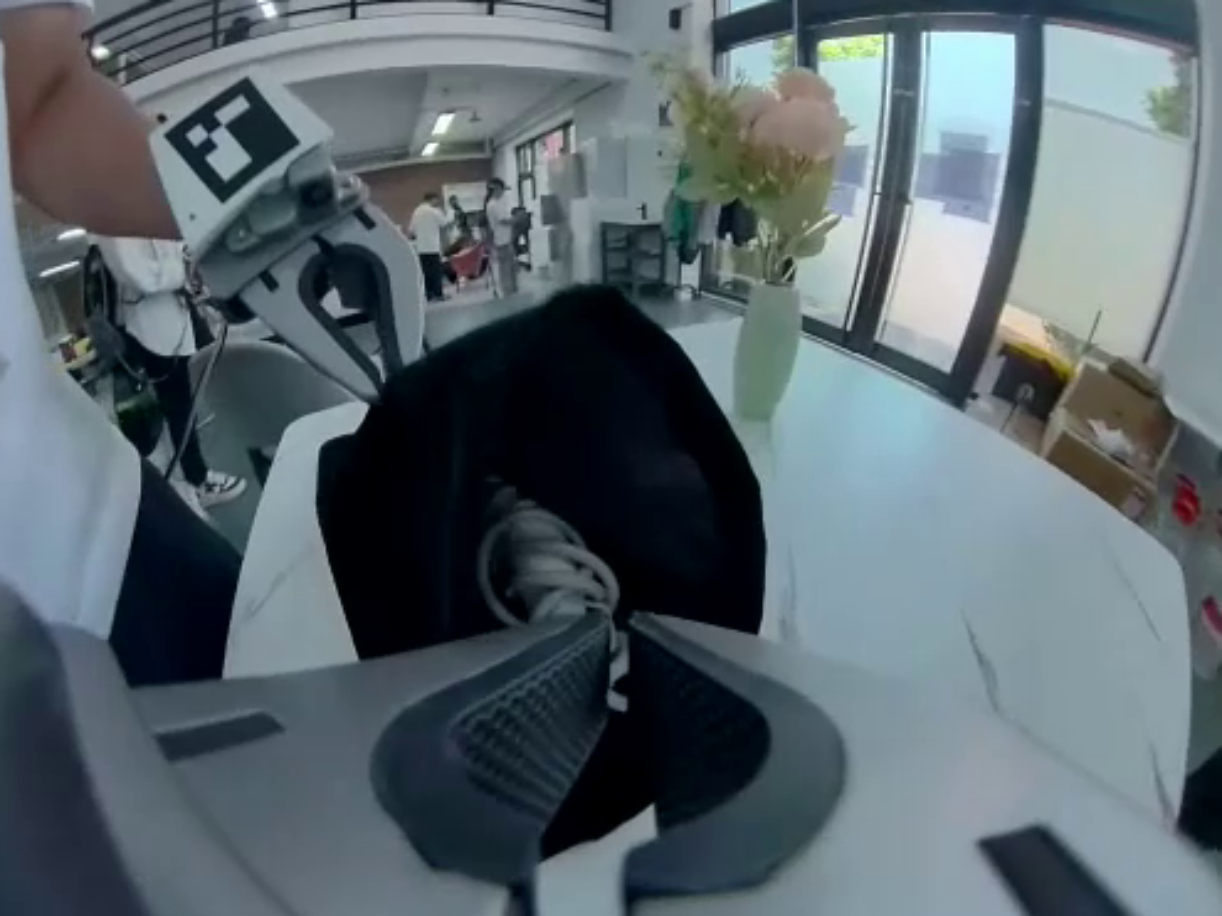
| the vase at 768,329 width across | 5 centimetres |
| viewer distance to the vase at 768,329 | 30 centimetres |
